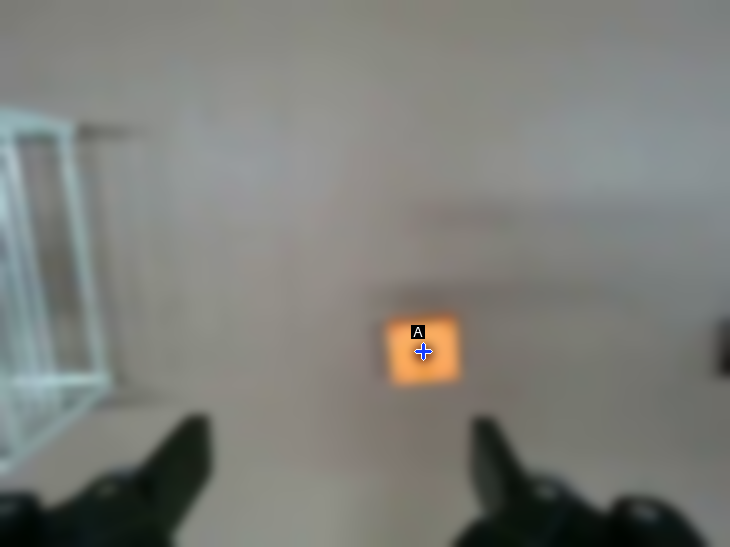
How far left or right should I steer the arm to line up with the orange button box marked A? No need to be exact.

right: 7cm

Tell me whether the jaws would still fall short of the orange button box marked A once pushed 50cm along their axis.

no

